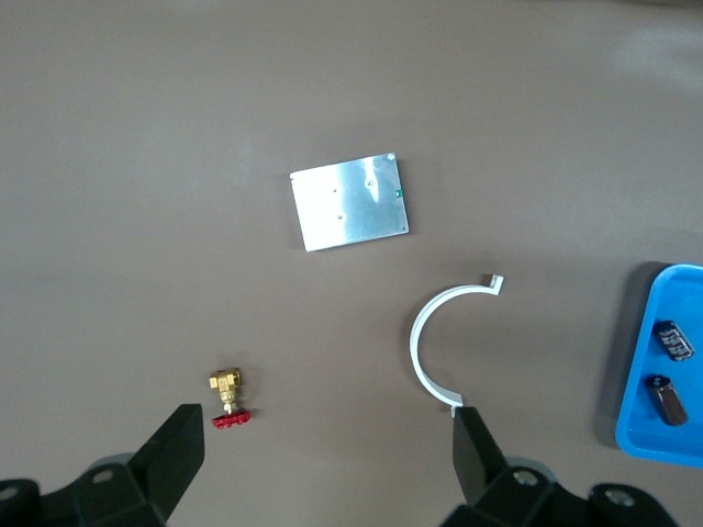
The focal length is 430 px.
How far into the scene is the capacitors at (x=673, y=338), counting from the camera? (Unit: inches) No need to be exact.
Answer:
Looks like 21 in.
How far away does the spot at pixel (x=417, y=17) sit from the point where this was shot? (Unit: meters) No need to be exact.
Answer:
Around 0.53 m.
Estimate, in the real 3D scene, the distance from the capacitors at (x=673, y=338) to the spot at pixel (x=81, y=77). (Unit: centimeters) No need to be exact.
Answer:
Roughly 84 cm.
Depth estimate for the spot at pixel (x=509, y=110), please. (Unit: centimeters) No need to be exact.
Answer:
It's 54 cm away.
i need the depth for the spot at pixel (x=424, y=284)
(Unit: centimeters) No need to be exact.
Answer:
57 cm from the camera.
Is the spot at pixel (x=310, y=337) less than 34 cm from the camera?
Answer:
no
